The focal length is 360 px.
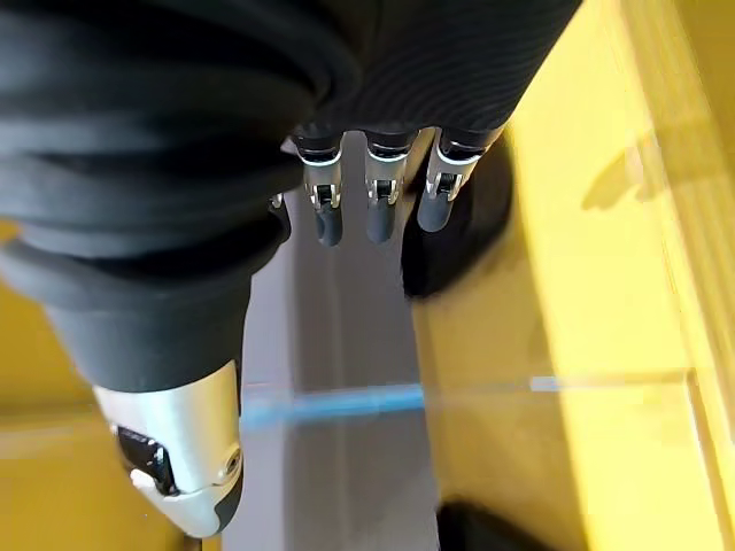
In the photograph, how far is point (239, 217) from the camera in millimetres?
63

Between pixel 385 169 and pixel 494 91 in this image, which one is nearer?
pixel 494 91

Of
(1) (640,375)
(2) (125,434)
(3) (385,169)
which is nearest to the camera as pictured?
(2) (125,434)

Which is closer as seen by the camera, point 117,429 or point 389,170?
point 117,429

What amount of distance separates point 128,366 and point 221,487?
2.00 inches

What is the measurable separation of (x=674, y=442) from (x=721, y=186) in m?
0.163

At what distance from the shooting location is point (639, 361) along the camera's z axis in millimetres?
254

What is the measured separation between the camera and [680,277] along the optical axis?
0.226 meters

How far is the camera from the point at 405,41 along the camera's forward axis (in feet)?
0.214

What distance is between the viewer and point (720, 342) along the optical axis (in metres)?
0.211

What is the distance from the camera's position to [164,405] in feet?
0.260

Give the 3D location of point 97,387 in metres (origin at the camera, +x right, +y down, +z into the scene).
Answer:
(-0.053, 0.020, 0.076)

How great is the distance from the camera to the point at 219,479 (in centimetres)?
9.9

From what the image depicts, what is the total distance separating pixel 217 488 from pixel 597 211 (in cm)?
30.2

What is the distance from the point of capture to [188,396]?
8.0cm

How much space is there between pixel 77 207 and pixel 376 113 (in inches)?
2.44

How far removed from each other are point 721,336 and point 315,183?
250mm

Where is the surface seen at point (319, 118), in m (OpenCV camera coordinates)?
(-0.007, -0.041, 0.085)

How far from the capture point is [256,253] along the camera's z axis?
0.219ft

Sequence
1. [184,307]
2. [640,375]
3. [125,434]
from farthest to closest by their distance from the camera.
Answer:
[640,375]
[125,434]
[184,307]

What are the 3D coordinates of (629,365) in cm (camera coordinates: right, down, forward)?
(20.0, 5.2, 26.0)
